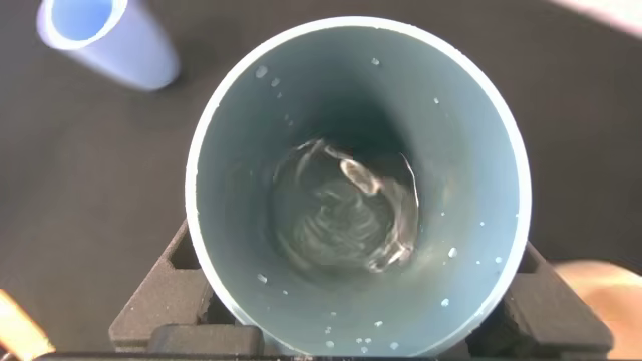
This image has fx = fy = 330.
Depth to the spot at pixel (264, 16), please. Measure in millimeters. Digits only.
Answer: 371
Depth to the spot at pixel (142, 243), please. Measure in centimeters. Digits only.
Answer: 33.2
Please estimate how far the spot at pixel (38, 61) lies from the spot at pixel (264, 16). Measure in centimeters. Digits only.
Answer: 29.8
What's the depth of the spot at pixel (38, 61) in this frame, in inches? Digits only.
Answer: 16.1
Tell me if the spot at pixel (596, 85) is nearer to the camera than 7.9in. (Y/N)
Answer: N
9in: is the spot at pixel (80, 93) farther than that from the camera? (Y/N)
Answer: Y
